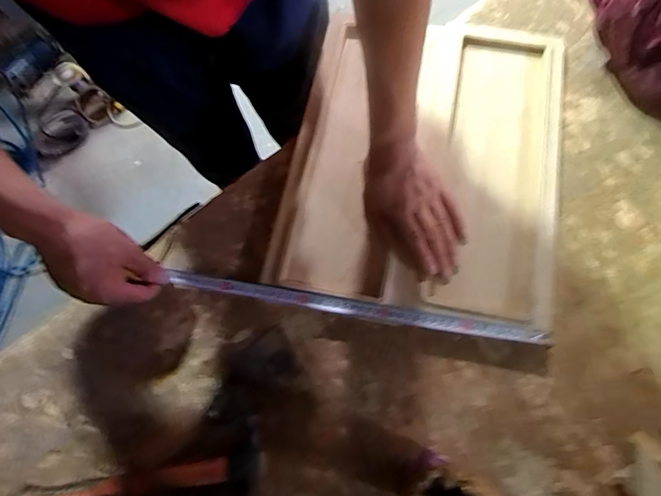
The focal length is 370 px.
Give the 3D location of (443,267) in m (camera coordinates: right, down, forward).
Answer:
(0.142, 0.024, 0.455)

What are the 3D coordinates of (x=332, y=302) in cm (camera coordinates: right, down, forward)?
(0.4, 6.6, 45.9)

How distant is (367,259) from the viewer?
1.564 feet

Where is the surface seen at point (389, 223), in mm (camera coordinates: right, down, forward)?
(76, -31, 466)

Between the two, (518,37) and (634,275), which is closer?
(634,275)

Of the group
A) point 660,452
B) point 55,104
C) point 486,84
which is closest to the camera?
point 660,452

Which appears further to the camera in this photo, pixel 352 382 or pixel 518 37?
pixel 518 37

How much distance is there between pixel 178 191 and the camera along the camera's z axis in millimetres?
1546

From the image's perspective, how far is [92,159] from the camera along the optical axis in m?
1.50

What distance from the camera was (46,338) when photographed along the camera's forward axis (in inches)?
19.74

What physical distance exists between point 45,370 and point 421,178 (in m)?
0.52

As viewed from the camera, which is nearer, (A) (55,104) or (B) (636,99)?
(B) (636,99)

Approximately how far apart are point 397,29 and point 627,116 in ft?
1.33

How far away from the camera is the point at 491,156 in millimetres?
512

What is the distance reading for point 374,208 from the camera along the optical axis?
47.7 cm

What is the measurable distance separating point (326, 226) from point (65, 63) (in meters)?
1.57

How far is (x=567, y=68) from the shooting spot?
0.54m

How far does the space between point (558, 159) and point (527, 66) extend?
159 mm

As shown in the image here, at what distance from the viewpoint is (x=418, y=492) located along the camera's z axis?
297mm

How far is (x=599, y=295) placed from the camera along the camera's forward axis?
1.443ft

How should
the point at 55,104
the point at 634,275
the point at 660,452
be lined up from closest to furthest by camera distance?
the point at 660,452 → the point at 634,275 → the point at 55,104

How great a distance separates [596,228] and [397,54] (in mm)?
351

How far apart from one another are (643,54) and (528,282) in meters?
0.36
